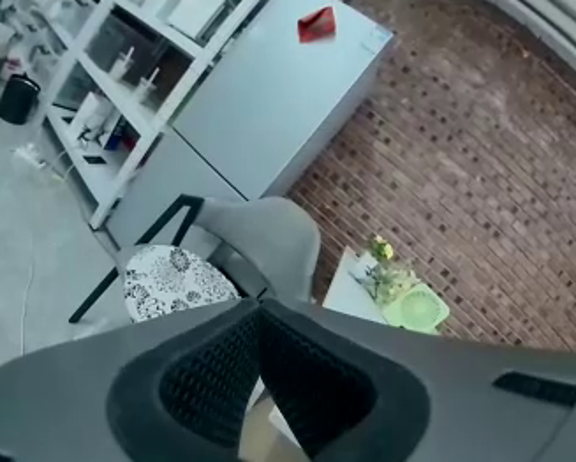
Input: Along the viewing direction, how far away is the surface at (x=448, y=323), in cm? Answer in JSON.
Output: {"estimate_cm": 151.3}
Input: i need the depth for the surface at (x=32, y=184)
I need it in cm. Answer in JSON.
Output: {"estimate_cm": 99.9}
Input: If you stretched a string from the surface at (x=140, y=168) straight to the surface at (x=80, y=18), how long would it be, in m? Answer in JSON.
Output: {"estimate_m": 1.313}
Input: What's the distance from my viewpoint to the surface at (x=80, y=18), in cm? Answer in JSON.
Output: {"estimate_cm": 110.4}
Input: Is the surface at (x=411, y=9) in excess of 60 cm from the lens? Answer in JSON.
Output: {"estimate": true}
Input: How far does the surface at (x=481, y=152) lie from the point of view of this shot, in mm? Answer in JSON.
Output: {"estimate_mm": 1345}
